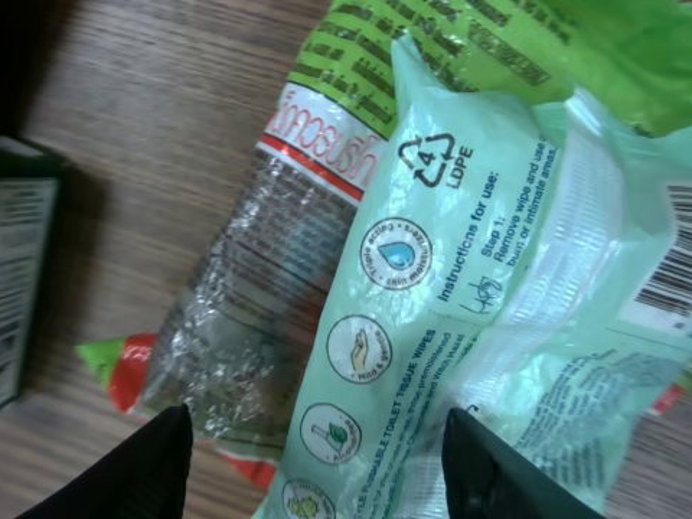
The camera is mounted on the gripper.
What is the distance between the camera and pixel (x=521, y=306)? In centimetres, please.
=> The camera is 8.4cm from pixel (x=521, y=306).
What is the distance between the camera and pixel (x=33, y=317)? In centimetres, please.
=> The camera is 15.6cm from pixel (x=33, y=317).
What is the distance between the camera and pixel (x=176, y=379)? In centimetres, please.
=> The camera is 10.5cm from pixel (x=176, y=379).
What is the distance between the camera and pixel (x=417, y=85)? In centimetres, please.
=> The camera is 8.5cm from pixel (x=417, y=85).
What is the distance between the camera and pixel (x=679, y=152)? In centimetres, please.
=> The camera is 9.1cm from pixel (x=679, y=152).
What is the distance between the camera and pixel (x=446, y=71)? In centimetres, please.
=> The camera is 9.1cm from pixel (x=446, y=71).
